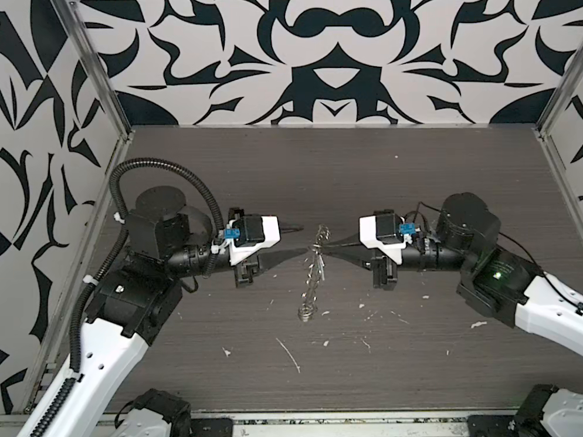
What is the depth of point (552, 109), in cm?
119.8
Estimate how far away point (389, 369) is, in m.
0.843
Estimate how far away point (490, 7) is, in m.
1.010
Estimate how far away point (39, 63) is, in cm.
90.5
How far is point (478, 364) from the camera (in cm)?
84.0
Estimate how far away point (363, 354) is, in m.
0.858
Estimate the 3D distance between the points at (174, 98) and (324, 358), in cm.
76.2
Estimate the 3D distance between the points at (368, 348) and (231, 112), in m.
0.712
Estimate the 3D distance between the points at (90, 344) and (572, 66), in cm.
117.9
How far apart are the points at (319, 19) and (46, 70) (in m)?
0.598
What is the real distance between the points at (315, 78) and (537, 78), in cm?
57.5
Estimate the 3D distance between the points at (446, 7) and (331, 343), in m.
0.769
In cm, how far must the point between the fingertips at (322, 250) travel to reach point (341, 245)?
3.2
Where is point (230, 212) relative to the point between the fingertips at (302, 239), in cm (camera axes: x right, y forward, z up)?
-9.4, -3.9, 4.2
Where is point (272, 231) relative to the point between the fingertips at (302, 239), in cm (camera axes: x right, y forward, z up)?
-3.3, -10.4, 2.5
